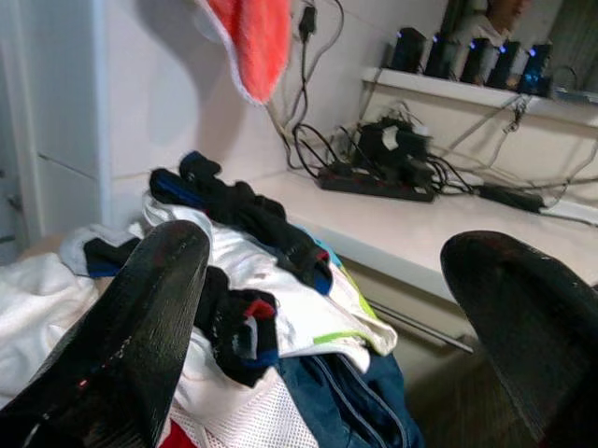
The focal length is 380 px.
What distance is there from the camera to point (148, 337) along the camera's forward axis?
0.065m

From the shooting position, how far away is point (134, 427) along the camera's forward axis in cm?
6.3

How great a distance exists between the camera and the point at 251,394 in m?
0.258

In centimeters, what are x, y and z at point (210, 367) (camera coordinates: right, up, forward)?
(-5.8, -10.0, 25.2)

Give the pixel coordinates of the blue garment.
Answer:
(346,400)

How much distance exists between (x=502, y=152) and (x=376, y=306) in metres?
0.562

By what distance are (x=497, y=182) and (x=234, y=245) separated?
759 millimetres

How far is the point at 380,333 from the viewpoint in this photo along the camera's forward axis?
0.375 meters

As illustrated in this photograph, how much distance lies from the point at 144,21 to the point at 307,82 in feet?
1.246

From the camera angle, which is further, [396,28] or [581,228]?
[396,28]

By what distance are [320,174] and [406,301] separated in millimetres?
325

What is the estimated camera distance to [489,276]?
0.269 feet

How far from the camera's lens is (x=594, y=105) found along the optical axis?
781 mm

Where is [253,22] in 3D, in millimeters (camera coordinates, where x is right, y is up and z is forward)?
(-46, 206, 399)

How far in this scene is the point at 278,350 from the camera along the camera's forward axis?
0.277 m

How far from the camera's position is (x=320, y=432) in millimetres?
269

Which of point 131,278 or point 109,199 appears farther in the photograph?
point 109,199
